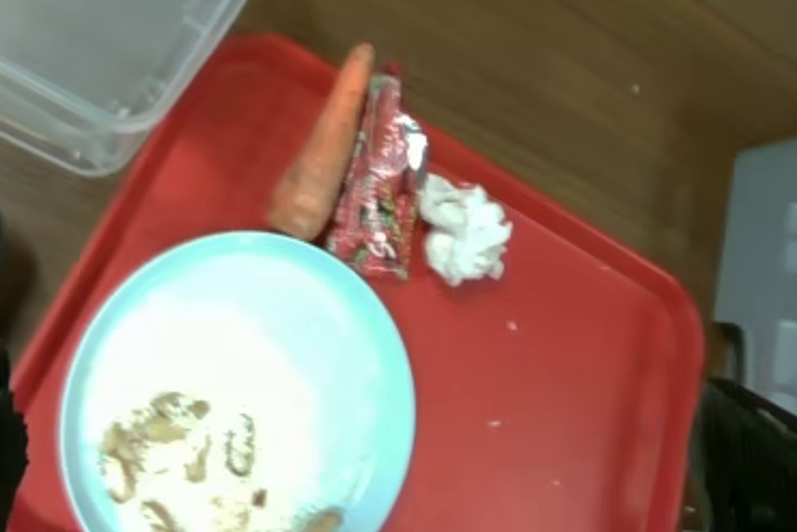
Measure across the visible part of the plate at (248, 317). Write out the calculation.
Real size ~ 18.3 cm
Edges: (65, 393), (412, 393)
Size in the image = 412 - 65 = 347 px
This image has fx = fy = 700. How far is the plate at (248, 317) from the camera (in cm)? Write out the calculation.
Distance from the camera = focal length * real size / size in the image = 700 * 18.3 / 347 = 36.9 cm
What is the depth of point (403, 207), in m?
0.436
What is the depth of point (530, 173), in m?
0.504
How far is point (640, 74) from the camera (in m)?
0.579
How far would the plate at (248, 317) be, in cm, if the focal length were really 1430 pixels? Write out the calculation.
Distance from the camera = focal length * real size / size in the image = 1430 * 18.3 / 347 = 75.4 cm
